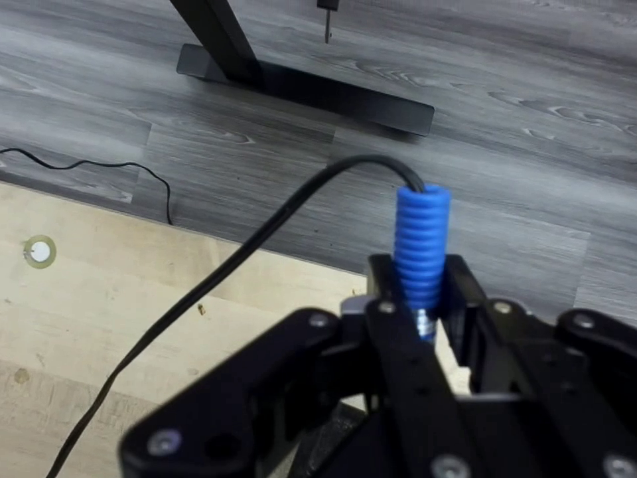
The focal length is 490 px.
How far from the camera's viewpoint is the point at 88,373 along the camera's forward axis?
0.389 metres

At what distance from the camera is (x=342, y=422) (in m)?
0.359

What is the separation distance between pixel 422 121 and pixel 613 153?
0.521m

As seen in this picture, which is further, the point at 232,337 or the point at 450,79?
the point at 450,79

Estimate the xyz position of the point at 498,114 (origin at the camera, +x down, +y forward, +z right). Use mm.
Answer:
(-332, 1288, 481)

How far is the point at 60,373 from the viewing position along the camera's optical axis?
391mm

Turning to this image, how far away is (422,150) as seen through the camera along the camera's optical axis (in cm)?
129.8

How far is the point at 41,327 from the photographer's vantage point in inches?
15.46

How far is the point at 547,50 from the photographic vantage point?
128.4 centimetres

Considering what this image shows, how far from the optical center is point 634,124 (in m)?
1.264

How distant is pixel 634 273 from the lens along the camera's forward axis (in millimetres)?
1258

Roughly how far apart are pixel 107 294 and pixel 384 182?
994mm

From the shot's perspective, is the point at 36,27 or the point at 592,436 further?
the point at 36,27

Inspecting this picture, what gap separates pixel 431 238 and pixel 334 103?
1.142 m

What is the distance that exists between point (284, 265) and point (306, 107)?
3.306 feet

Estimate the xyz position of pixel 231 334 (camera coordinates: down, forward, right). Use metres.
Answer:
(0.075, 0.383, -0.068)

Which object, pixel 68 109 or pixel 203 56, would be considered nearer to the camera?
pixel 203 56

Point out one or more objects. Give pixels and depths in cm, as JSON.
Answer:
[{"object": "ribbed grip", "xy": [422, 233], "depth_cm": 15.4}]
